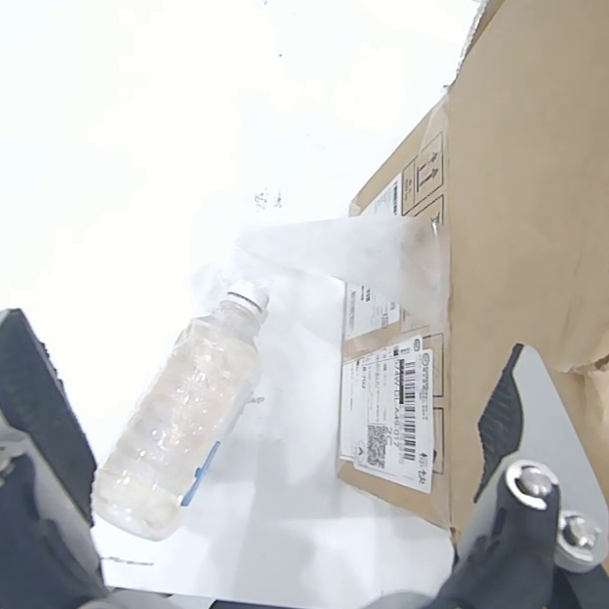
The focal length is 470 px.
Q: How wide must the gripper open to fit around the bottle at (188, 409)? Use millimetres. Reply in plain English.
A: Edge to edge, the bottle at (188, 409) spans 63 millimetres.
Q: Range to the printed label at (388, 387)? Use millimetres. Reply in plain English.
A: The depth of the printed label at (388, 387) is 280 millimetres.
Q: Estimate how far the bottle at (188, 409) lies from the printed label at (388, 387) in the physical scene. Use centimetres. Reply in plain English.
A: Straight-line distance, the printed label at (388, 387) to the bottle at (188, 409): 13.5 centimetres.
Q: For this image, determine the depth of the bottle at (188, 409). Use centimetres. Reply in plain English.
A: Looking through the camera, the bottle at (188, 409) is about 32.1 centimetres away.
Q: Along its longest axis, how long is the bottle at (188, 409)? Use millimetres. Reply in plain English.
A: At its longest, the bottle at (188, 409) measures roughly 189 millimetres.
